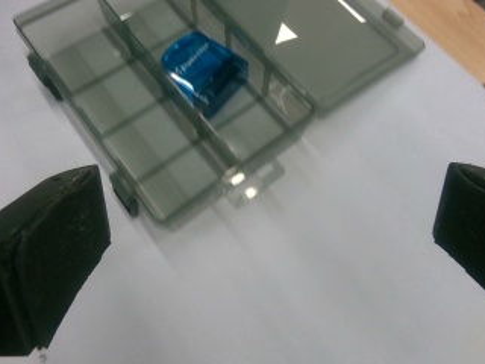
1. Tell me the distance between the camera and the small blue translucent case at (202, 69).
25.0 cm
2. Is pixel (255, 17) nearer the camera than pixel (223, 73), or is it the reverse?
pixel (223, 73)
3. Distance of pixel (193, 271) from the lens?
22.5 cm
